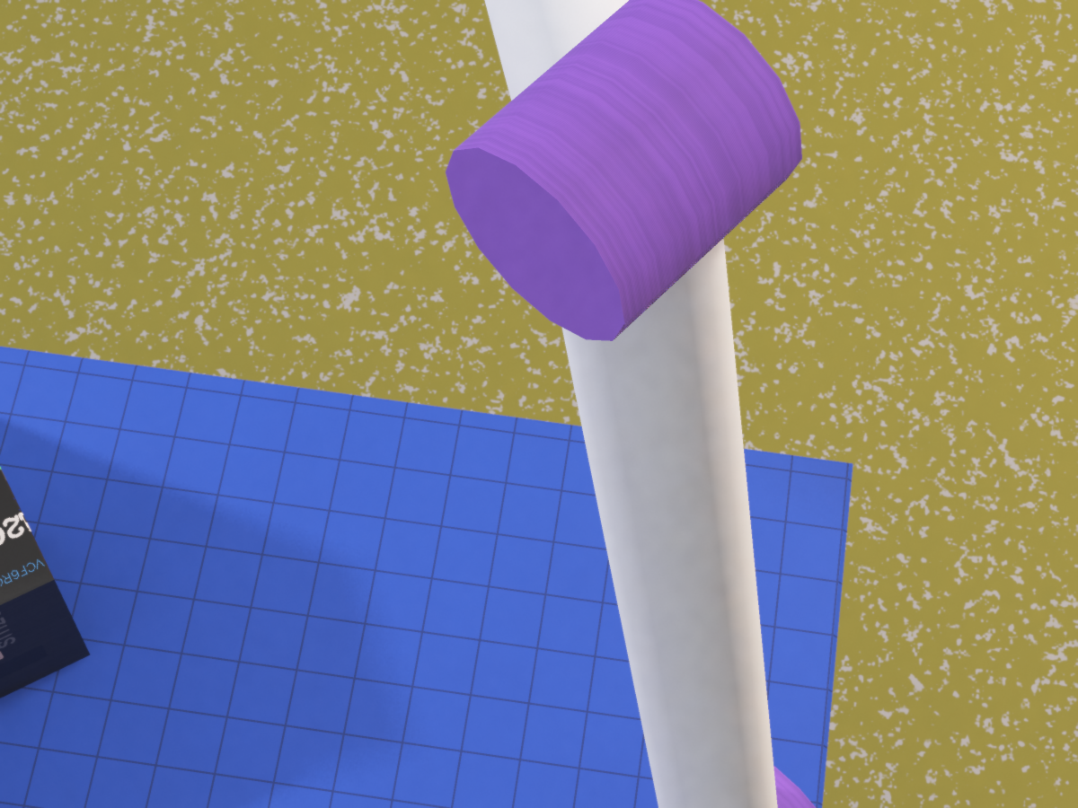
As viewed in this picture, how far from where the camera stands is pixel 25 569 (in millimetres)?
933

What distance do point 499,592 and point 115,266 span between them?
947 mm

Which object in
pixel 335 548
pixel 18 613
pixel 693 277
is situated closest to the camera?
pixel 693 277

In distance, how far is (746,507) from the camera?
2.052 ft

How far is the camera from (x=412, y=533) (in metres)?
1.045

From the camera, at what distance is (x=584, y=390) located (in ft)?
1.858

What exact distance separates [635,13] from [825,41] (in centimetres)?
154.1

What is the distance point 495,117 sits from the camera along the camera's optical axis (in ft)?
1.643

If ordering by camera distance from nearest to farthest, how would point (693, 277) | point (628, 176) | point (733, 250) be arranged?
point (628, 176) < point (693, 277) < point (733, 250)

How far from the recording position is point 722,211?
1.639 ft

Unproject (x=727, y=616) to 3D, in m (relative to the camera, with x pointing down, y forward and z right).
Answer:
(0.062, 0.653, 0.055)

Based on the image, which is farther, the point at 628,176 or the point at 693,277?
the point at 693,277

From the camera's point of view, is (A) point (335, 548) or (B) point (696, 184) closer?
(B) point (696, 184)

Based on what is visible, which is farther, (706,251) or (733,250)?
(733,250)

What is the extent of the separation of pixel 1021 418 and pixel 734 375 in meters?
1.317

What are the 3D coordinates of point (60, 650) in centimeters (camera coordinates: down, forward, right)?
(11.0, 99.5, -21.4)

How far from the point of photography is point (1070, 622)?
5.780 feet

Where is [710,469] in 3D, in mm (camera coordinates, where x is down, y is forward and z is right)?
(17, 587, 45)

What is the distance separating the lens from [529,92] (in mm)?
501

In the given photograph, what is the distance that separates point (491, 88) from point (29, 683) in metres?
1.071

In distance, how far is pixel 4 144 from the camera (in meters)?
1.944

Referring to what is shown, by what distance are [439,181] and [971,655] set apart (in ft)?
1.997

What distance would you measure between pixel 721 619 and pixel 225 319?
1267 millimetres
